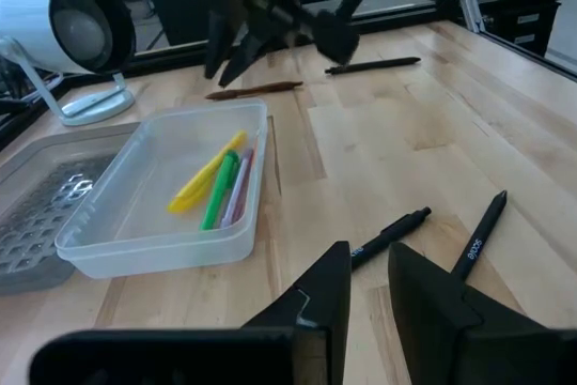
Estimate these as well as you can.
Sliding the black pen seen at (470, 252) over to the green pen seen at (223, 180) would move it in the image in this vertical direction: up.
Which way the black pen seen at (470, 252) moves to reach the green pen seen at (223, 180), left or right in the image: left.
The black pen seen at (470, 252), compared to the lilac pen seen at (231, 202), appears on the right side in the image.
